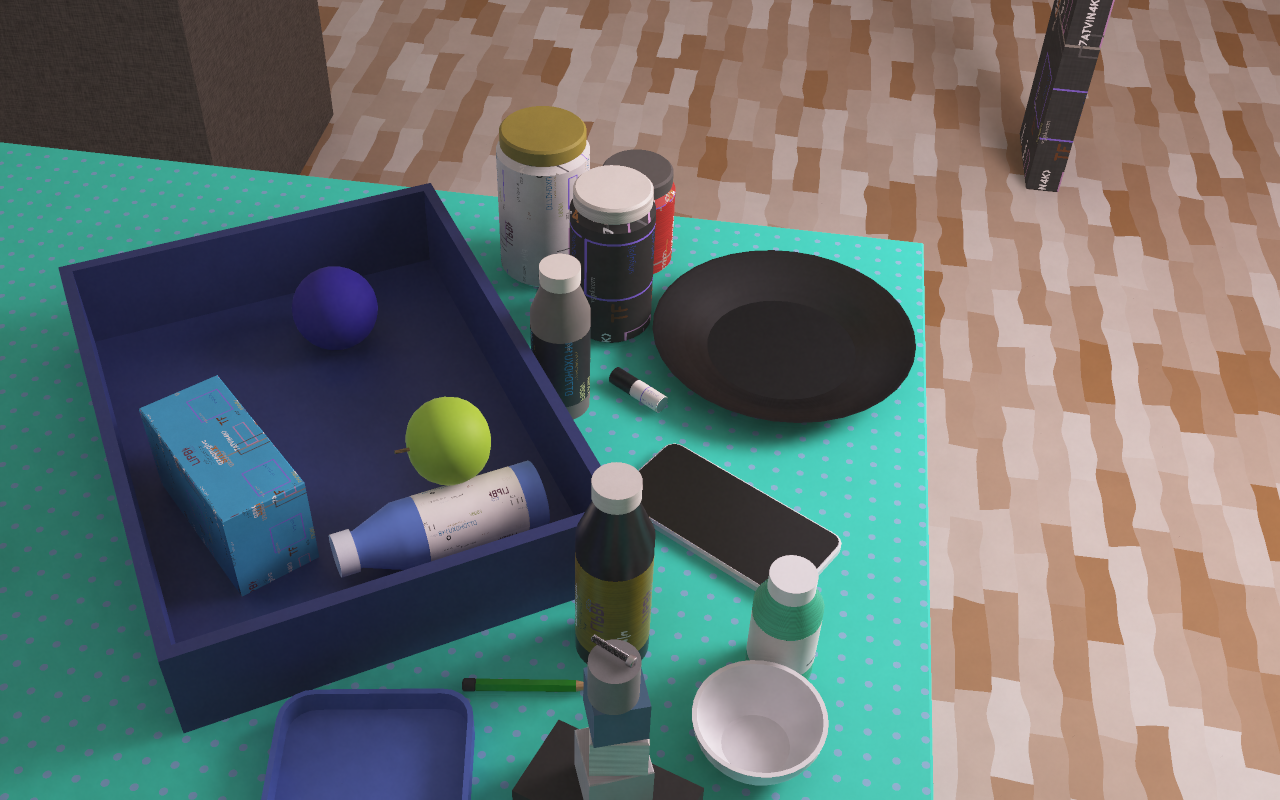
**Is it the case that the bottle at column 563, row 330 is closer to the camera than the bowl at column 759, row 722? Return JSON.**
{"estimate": false}

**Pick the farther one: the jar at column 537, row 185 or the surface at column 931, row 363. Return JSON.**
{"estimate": "surface at column 931, row 363"}

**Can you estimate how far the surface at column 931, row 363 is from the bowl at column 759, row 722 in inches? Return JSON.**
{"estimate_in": 55.3}

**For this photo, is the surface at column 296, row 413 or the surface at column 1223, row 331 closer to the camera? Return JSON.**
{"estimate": "surface at column 296, row 413"}

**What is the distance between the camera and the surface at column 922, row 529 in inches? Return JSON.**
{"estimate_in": 39.0}

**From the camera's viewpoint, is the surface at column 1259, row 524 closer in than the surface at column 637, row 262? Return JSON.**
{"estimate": false}

